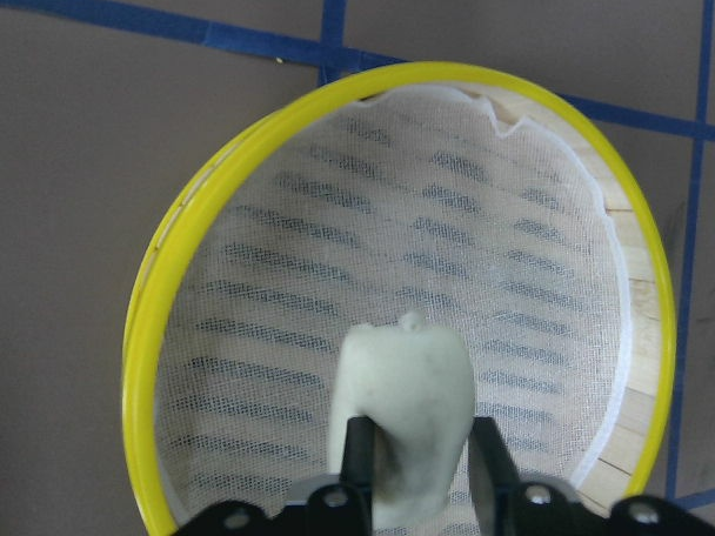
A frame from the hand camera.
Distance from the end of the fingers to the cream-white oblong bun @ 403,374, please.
2.5 centimeters
